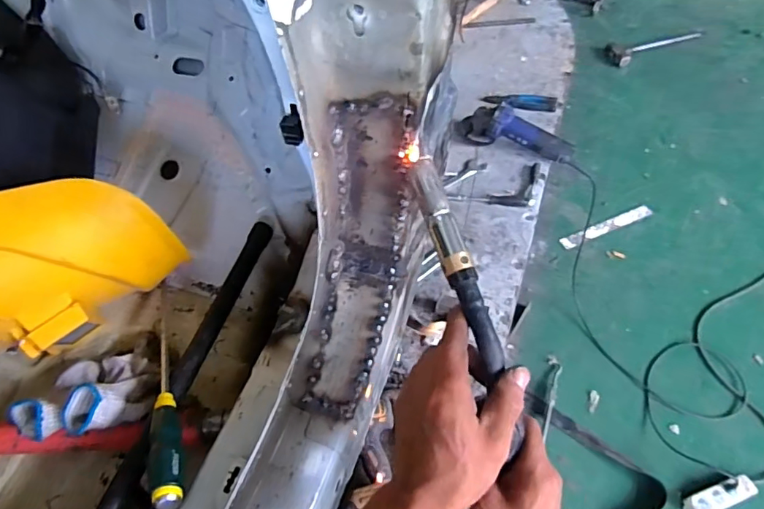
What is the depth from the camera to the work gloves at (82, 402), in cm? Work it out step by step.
Edge pixels: (5, 415), (158, 378)
Physical size parallel to the image plane ≈ 18.1 cm
Apparent size = √((158 − 5)² + (415 − 378)²) = 157 px
Focal length ≈ 500 px
Depth = focal length × physical size ÷ apparent size = 500 × 18.1 ÷ 157 = 57.6 cm
